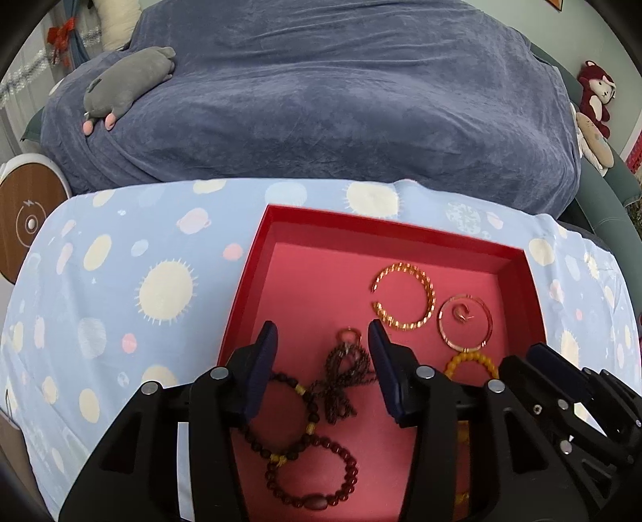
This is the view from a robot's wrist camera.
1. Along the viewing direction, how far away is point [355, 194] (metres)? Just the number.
0.267
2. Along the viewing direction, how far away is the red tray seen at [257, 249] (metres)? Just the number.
0.172
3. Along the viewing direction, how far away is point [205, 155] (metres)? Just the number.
0.607
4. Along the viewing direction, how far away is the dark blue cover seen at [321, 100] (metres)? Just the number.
0.544
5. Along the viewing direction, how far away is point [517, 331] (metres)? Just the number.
0.168
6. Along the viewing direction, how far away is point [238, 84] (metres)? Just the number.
0.581
